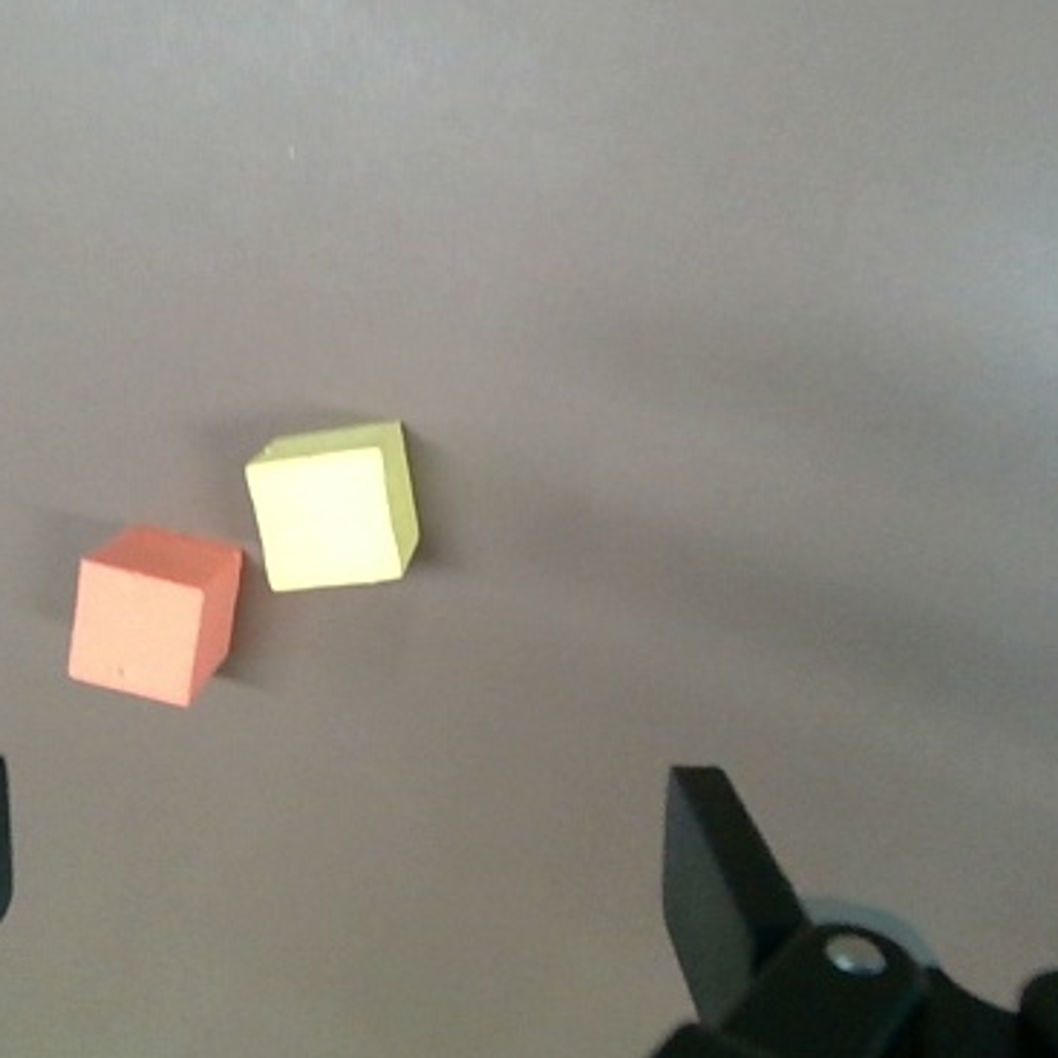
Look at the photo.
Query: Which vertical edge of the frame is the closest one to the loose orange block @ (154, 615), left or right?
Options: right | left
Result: left
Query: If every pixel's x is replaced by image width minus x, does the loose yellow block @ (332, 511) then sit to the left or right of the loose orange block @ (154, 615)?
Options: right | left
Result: left
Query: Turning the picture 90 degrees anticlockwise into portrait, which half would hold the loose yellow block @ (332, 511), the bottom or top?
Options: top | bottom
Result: bottom
